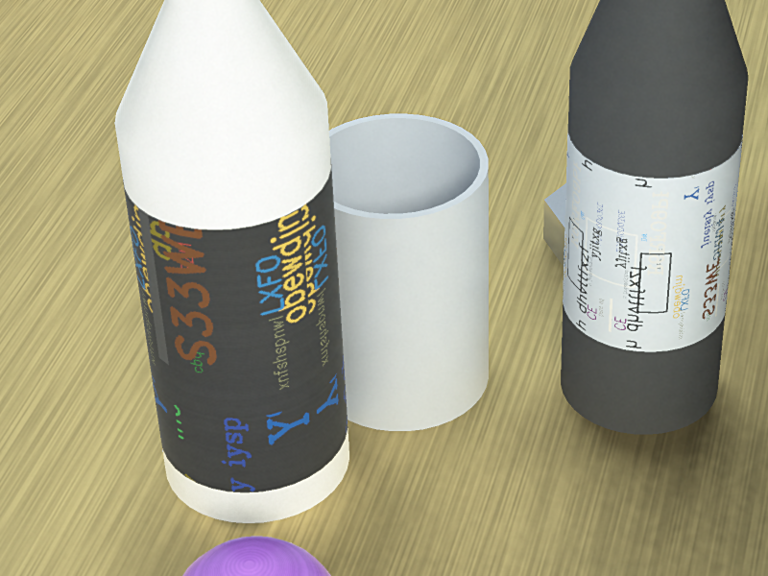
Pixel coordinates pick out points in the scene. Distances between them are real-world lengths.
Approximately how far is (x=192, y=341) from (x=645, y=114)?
0.166 meters

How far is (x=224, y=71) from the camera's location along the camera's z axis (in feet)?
1.851

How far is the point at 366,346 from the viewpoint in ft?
2.215

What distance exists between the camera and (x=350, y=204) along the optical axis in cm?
70.5

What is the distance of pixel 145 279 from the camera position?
61.4 centimetres

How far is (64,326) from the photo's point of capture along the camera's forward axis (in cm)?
75.4

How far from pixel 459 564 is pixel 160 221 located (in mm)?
161

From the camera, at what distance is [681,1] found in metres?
0.595

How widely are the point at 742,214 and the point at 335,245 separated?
0.800 ft

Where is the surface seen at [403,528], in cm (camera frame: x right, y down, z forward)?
(0.7, 8.5, 65.7)

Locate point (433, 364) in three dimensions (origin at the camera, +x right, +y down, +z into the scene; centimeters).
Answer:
(1.8, 2.8, 68.0)

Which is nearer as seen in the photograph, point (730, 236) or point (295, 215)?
point (295, 215)

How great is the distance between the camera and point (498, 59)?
909mm

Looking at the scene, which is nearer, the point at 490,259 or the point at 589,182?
the point at 589,182

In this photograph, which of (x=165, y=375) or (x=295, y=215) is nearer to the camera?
(x=295, y=215)

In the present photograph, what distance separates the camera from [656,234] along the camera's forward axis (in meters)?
0.635

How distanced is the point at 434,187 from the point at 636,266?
0.311ft

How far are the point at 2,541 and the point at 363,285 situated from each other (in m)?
0.157

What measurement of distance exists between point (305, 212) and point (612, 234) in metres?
0.114

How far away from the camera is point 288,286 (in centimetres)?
60.4

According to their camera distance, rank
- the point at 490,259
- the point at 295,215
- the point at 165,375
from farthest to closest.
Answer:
the point at 490,259, the point at 165,375, the point at 295,215

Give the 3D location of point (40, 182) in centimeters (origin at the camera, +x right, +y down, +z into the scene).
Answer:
(-15.4, -4.7, 83.7)

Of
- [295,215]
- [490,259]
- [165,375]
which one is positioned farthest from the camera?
[490,259]
